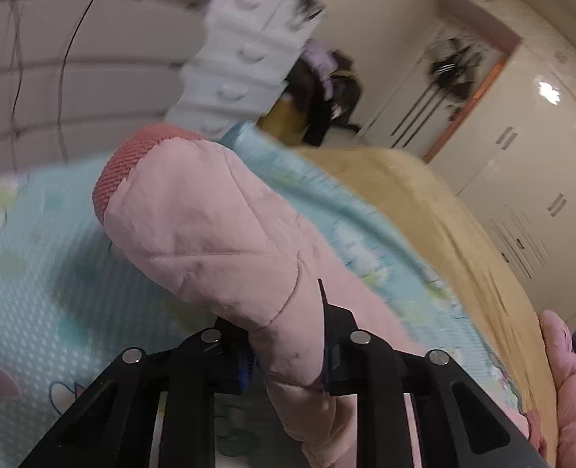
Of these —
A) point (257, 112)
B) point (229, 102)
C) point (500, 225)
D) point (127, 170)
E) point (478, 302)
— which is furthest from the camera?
point (500, 225)

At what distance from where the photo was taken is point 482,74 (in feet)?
5.677

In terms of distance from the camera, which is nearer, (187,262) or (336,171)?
(187,262)

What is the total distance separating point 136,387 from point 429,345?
0.328m

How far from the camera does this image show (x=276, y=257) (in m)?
0.078

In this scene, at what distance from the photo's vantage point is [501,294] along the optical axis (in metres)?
0.677

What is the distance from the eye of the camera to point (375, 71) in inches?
85.07

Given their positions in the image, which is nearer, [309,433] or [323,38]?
[309,433]

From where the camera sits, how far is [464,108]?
6.436ft

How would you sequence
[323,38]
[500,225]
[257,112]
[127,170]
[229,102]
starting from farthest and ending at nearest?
[500,225], [323,38], [257,112], [229,102], [127,170]

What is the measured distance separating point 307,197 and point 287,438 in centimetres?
25.9

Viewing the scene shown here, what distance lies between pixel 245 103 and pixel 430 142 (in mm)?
2223

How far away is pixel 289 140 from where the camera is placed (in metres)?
1.329

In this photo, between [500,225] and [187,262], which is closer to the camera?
[187,262]

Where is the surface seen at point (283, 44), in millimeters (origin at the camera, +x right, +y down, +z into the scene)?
(-15, -822, 915)

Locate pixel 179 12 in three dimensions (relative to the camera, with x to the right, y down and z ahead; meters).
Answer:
(-0.308, -0.627, 0.488)

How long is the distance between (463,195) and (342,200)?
2233 mm

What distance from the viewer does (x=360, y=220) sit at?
34.8 centimetres

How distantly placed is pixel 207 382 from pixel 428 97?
3117mm

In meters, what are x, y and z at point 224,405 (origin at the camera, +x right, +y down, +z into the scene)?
(-0.038, 0.107, 0.132)

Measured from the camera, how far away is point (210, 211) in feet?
0.239

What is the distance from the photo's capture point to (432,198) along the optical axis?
30.92 inches

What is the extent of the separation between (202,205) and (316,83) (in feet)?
4.337
